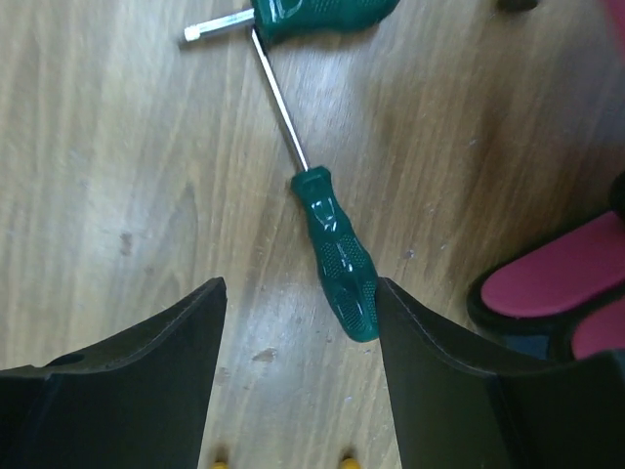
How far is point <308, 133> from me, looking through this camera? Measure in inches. Looks like 7.2 inches.
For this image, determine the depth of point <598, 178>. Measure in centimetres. That's 20.8 centimetres.
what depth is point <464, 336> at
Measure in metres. 0.088 metres or so.
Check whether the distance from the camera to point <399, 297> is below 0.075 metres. no
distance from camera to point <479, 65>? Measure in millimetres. 187 millimetres.
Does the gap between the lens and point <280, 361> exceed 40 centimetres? no
